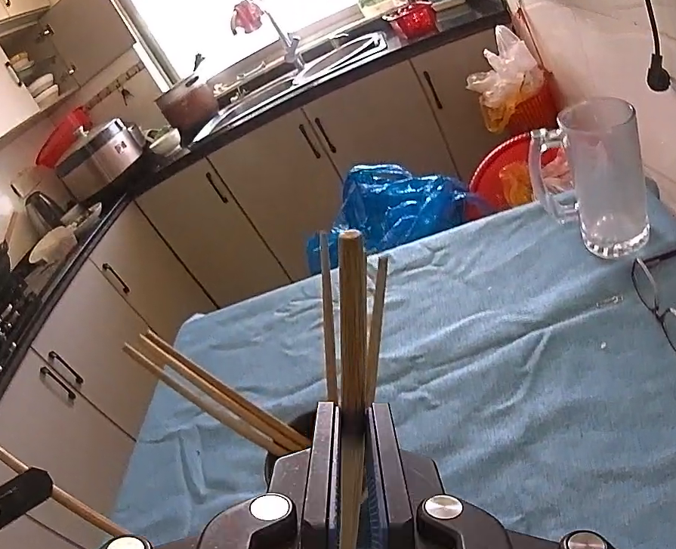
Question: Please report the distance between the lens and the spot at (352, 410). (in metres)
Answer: Depth: 0.12 metres.

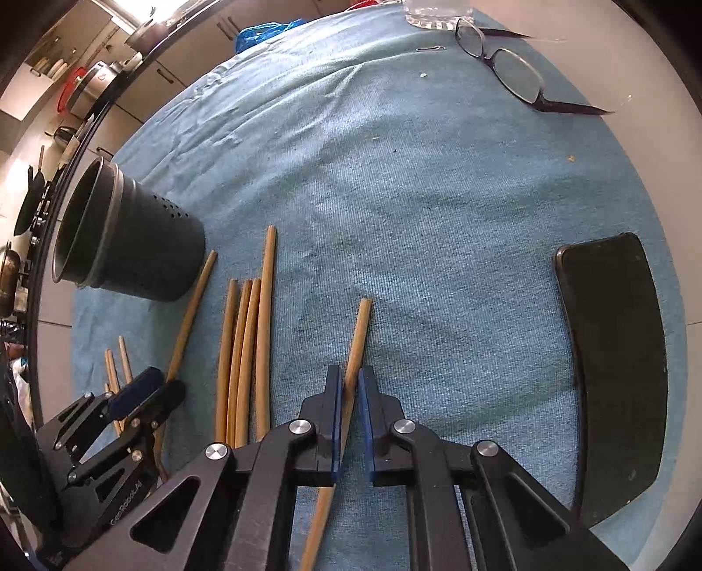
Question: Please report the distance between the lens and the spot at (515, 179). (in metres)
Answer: Depth: 0.12 metres.

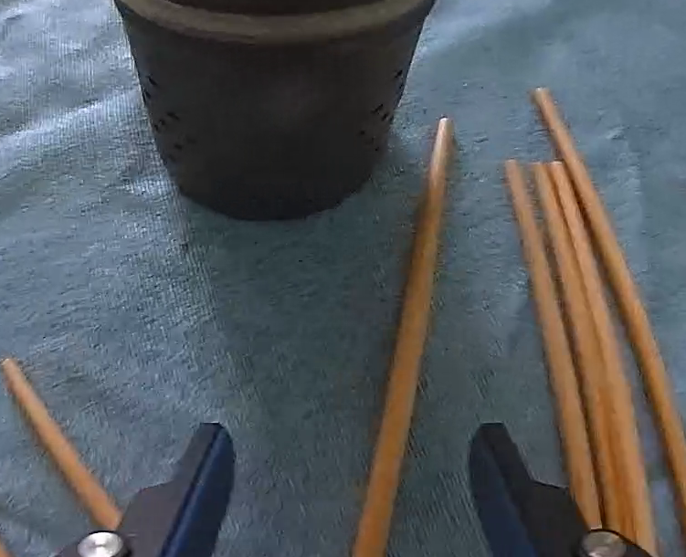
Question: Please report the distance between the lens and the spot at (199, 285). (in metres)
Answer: Depth: 0.16 metres.

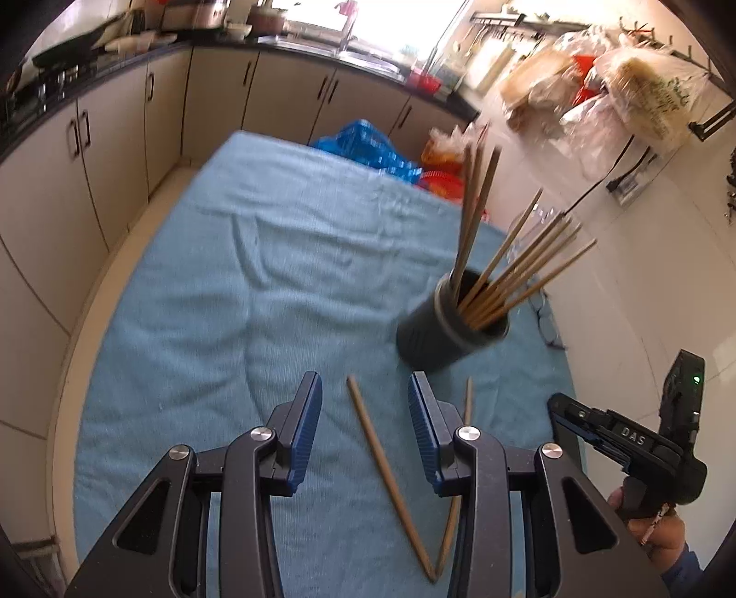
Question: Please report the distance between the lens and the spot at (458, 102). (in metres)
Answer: Depth: 1.24 metres.

